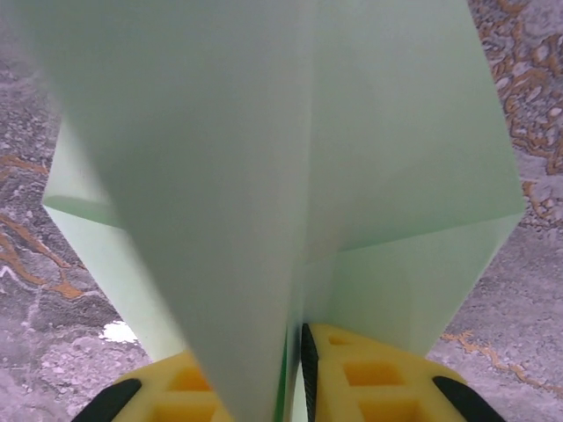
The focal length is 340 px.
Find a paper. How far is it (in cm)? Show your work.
Position in the image: (302, 160)
Edge pixels: (49, 210), (521, 210)
Size in pixels = 521 - 49 = 472 px
Actual size ~ 11.8 cm
Distance = focal length * actual size / size in pixels = 340 * 11.8 / 472 = 8.5 cm
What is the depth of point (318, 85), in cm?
7.7
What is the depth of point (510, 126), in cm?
7.6
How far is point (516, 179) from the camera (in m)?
0.083
